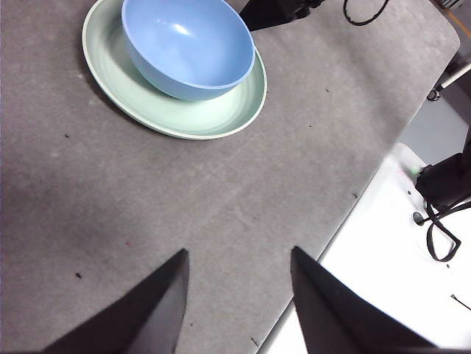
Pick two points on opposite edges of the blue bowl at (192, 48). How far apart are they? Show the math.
Real span ≈ 13.5 cm
Opposite edges: (128, 50), (254, 50)
Span in pixels = 254 - 128 = 126 px
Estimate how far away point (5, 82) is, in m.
0.293
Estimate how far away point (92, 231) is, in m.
0.276
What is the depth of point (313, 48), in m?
0.512
